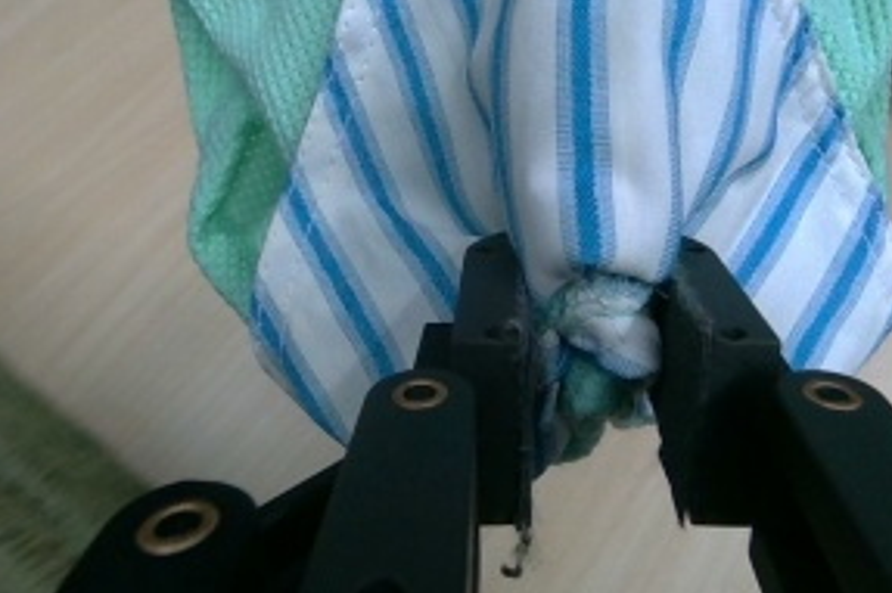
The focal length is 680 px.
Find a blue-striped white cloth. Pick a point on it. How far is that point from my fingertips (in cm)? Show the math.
Where the fingertips would meet: pixel (582, 290), depth ≈ 11.4 cm
Blue-striped white cloth: pixel (576, 97), depth ≈ 8.6 cm
Ahead = object depth - fingertip depth = 8.6 - 11.4 = -2.8 cm
Right of the fingertips ≈ -0.3 cm
Down from the fingertips ≈ -2.6 cm
Straight-line distance = √(ahead² + right² + down²) = √((-2.8)² + (-0.3)² + (-2.6)²) = 3.8 cm
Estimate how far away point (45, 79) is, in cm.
31.9
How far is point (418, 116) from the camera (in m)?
0.11
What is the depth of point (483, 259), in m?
0.10
